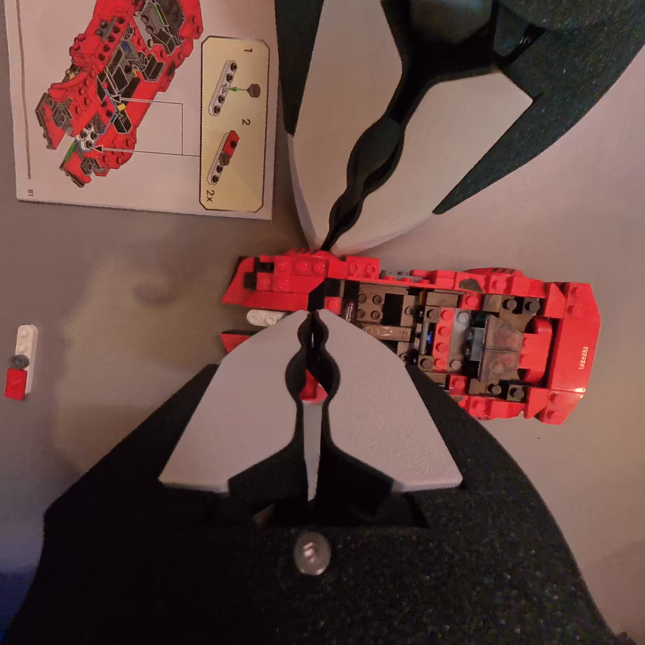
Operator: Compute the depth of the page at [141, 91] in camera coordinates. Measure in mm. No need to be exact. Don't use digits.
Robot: one hundred fifty-six millimetres
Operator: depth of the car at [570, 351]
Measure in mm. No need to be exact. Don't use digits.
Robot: one hundred thirty-nine millimetres
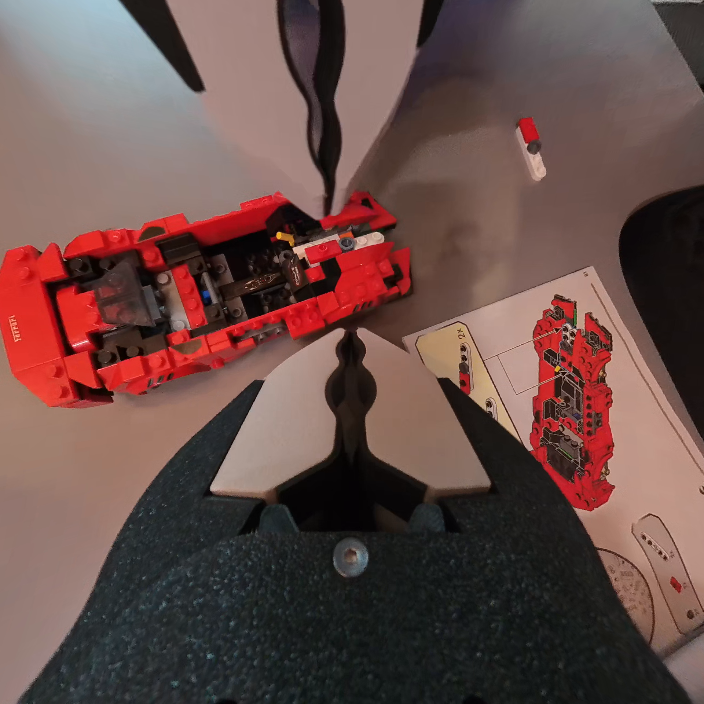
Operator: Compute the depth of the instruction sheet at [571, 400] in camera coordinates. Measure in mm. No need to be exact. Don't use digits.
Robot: one hundred sixty millimetres
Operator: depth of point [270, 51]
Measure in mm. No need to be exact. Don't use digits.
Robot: sixty-nine millimetres
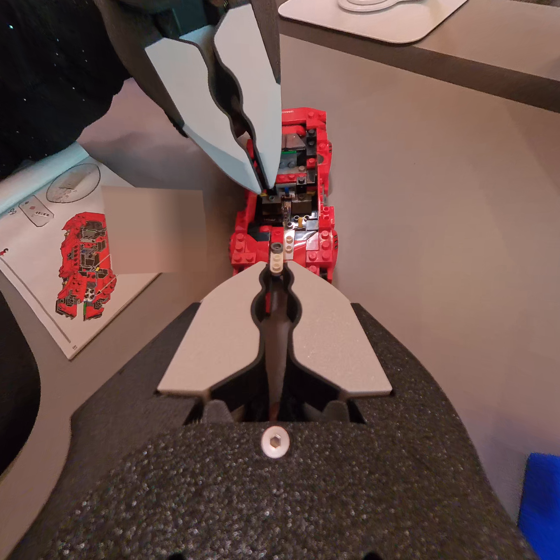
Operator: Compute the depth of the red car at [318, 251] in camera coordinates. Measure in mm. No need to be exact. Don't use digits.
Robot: one hundred fifty millimetres
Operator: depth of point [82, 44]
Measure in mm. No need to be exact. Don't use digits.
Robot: one hundred seventy-three millimetres
